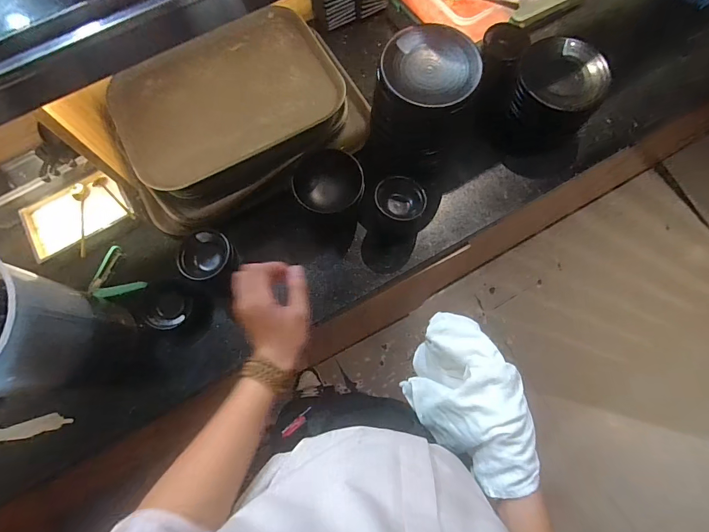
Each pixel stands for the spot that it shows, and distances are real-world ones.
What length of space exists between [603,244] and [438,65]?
1.368m

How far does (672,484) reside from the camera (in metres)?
1.340

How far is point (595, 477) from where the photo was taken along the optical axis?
1496 mm

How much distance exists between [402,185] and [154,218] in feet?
1.456

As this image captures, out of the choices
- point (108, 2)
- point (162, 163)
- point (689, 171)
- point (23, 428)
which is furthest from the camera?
point (689, 171)

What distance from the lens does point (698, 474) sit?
1.316 metres

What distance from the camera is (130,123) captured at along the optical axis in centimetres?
63.9

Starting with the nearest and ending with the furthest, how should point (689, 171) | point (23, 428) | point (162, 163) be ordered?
1. point (23, 428)
2. point (162, 163)
3. point (689, 171)

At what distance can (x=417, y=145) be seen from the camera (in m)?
0.621

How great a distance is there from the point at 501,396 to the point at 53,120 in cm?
67.3

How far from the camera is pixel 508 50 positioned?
2.004 feet

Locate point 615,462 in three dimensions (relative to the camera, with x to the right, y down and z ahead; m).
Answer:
(1.045, 0.785, 1.458)

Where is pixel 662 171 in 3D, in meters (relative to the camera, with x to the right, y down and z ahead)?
(1.384, -0.426, 1.630)

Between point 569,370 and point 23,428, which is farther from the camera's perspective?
point 569,370

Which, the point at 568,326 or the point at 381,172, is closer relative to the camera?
the point at 381,172

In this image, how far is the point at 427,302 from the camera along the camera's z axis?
1.462 m

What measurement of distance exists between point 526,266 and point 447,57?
3.820 ft

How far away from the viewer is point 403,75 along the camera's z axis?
0.504 m

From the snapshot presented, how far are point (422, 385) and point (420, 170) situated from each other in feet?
1.186

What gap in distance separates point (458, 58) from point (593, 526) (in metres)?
1.855

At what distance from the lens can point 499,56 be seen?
61.6cm

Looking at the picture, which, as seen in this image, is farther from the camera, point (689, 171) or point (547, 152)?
point (689, 171)

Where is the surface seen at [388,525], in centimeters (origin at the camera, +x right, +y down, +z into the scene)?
(2.6, 20.0, 27.9)
